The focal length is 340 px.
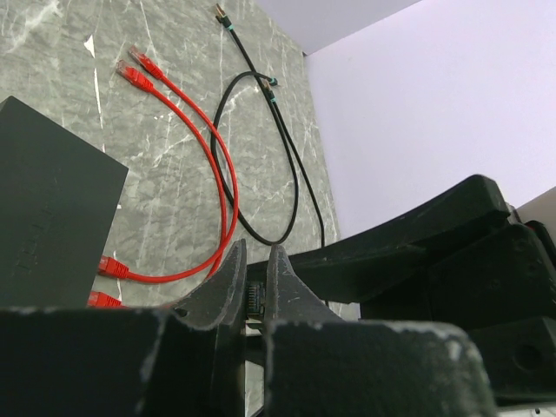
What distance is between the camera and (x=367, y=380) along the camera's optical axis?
3.0 cm

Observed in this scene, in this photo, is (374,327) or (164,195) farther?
(164,195)

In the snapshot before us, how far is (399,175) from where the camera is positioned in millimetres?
798

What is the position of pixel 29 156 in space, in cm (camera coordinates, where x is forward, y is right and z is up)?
(23.6, -17.4, 3.8)

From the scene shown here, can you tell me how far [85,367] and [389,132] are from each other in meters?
0.855

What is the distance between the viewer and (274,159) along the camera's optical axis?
24.01 inches

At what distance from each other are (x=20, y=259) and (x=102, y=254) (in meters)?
0.057

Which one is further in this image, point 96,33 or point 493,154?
point 493,154

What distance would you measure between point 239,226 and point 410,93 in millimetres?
564

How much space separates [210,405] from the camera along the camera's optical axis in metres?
0.058

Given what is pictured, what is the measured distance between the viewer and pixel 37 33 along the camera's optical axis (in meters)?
0.287

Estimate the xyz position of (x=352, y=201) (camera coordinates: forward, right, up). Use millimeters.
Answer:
(854, 189, 22)

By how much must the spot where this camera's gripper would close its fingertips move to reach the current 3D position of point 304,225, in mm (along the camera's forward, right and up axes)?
(509, 59, -10)

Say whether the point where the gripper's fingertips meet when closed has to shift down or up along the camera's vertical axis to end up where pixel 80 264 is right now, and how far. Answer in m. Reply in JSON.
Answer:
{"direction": "down", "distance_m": 0.022}

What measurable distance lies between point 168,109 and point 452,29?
680 millimetres

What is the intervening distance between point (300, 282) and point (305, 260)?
62 millimetres

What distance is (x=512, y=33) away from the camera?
2.258 feet

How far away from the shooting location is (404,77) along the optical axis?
31.30 inches

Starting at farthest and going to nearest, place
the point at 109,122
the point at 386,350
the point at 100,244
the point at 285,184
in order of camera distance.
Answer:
1. the point at 285,184
2. the point at 109,122
3. the point at 100,244
4. the point at 386,350

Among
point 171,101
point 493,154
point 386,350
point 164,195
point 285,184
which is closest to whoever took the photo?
point 386,350

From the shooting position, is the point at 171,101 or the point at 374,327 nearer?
the point at 374,327

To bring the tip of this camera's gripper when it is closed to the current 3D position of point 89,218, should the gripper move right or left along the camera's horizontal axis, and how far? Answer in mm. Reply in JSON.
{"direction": "left", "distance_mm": 141}

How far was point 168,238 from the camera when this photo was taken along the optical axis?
361 millimetres

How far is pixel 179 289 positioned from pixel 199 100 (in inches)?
10.04

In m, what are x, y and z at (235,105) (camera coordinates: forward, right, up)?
(0.539, -0.065, 0.167)

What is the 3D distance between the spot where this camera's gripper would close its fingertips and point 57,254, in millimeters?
174

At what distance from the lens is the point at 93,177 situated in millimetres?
274
